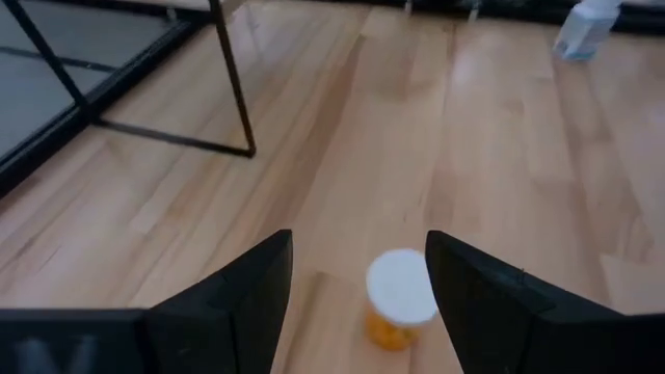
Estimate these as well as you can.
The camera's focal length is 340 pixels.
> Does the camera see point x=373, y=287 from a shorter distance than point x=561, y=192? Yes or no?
yes
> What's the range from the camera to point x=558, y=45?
about 0.475 m
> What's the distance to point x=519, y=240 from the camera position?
about 0.284 m
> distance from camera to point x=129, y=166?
about 0.337 m
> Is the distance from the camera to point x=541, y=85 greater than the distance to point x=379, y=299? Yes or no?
yes
